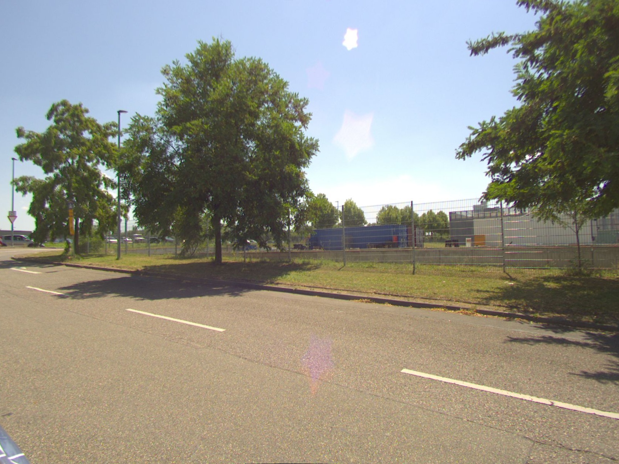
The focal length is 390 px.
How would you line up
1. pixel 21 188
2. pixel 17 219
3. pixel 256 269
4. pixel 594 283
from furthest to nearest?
pixel 17 219
pixel 21 188
pixel 256 269
pixel 594 283

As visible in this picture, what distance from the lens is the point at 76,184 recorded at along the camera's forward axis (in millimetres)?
21249

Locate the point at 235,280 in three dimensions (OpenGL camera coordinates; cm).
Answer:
(-221, -139, -1138)

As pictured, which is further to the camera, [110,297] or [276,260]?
[276,260]

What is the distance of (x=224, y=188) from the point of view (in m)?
11.8

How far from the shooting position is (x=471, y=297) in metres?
7.77

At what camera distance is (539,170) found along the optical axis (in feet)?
24.7

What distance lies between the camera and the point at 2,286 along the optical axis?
11.2 meters

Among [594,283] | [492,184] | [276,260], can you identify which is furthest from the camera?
[276,260]

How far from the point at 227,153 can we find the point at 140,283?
4.74 meters

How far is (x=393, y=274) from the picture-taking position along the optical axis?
11069mm

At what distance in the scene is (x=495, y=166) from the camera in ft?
36.8

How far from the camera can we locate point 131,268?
1504 cm

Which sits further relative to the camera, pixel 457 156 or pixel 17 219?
pixel 17 219

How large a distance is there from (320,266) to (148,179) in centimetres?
671

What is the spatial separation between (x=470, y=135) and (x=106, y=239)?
2196cm

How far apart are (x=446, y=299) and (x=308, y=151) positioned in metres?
9.60

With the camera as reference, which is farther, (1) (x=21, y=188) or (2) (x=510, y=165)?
(1) (x=21, y=188)

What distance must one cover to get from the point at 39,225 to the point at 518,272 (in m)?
23.0

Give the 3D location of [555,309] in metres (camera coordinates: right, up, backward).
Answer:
(4.16, -1.27, -6.76)

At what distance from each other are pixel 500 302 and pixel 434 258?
5724 mm

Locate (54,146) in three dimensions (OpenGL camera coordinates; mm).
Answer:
(-13961, 4549, -20430)

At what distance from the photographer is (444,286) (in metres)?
9.00
